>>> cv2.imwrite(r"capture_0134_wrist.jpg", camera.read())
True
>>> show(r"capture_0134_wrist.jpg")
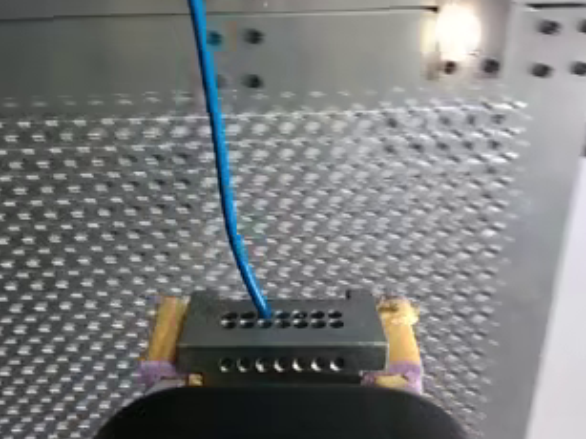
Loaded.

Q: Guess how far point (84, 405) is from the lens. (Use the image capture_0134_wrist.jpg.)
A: 50.4 centimeters
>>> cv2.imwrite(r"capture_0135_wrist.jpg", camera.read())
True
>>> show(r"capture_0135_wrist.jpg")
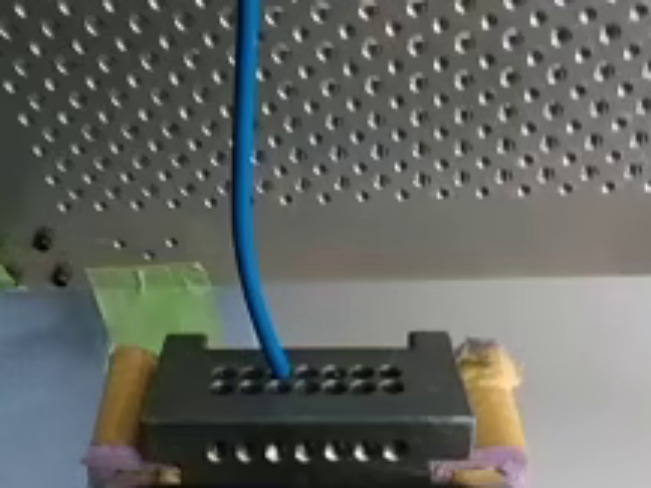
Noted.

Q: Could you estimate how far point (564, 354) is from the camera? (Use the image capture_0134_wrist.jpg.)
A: 56.2 centimeters
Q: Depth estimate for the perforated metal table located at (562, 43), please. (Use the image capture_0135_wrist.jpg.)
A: 39.2 centimeters
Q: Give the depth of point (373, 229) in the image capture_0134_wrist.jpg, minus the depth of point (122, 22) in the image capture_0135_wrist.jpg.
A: 7.9 centimeters
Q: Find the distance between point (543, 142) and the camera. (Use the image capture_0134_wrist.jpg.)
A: 45.8 centimeters
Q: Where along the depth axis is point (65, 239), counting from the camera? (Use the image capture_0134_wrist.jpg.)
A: 45.0 centimeters
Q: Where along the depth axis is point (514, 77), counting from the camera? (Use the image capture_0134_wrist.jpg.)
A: 43.8 centimeters
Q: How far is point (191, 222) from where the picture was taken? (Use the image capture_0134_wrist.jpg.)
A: 45.5 centimeters
